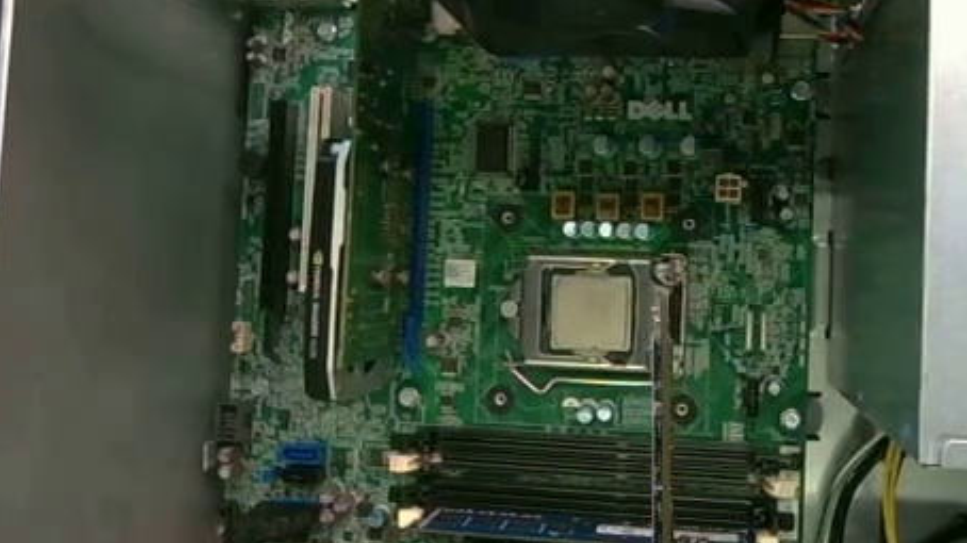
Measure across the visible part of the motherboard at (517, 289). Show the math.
True span ≈ 24.0 cm
Edge pixels: (242, 267), (808, 313)
Apparent span = √((808 − 242)² + (313 − 267)²) = 568 px
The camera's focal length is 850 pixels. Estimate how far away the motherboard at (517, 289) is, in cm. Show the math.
Depth = focal length × true span ÷ apparent span = 850 × 24.0 ÷ 568 = 35.9 cm
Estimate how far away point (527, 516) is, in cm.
33.5
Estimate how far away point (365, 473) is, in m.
0.35
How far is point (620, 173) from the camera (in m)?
0.35
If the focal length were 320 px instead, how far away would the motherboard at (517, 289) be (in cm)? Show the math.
Depth = focal length × true span ÷ apparent span = 320 × 24.0 ÷ 568 = 13.5 cm
